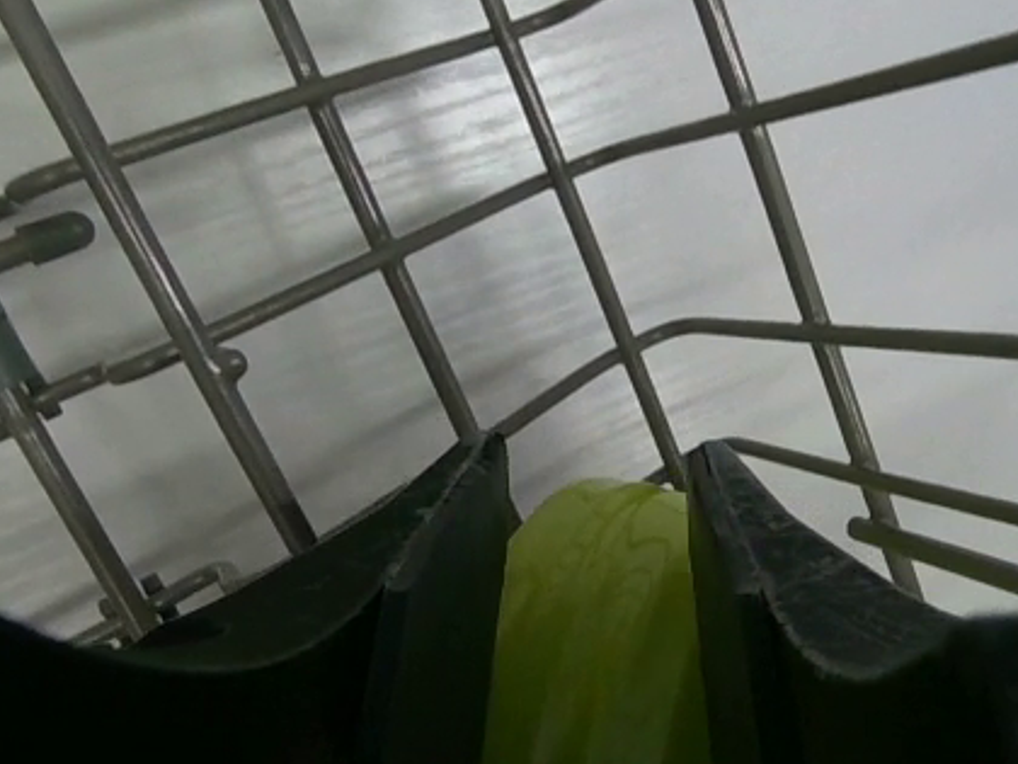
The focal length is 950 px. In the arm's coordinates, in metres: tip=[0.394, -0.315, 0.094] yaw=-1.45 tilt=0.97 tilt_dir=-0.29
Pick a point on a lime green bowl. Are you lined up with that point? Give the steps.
Lime green bowl: at (597, 704)
Going straight down, the gripper lands at: (445, 416)
Error right in the image ≈ -0.013 m (measured in the arm's xy plane; from this camera angle, the point appears right of the landing spot)
Error up in the image ≈ -0.029 m
Image right, in the arm's axes = (cos(yaw), sin(yaw)) = (cos(-1.45), sin(-1.45)) = (0.121, -0.993)
Image up, in the arm's axes = (-sin(yaw), cos(yaw)) = (0.993, 0.121)
Move = error right × image right + error up × image up = -0.013 × (0.121, -0.993) + (-0.029) × (0.993, 0.121) = (-0.030, 0.009) m
New position = tip + move = (0.394, -0.315) + (-0.030, 0.009) = (0.364, -0.306) m
Distance to move = √((-0.030)² + 0.009²) = 0.031 m
Lined up (within 0.02 m)? 0.031 ≥ 0.02, so no
